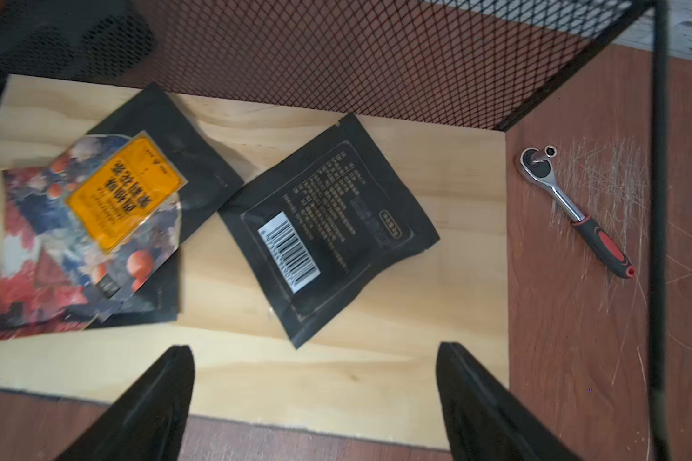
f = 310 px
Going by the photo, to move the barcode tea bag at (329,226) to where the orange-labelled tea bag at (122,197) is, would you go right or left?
left
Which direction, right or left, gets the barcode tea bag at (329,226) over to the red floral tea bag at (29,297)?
left
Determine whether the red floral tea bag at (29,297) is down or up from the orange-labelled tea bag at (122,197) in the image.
down
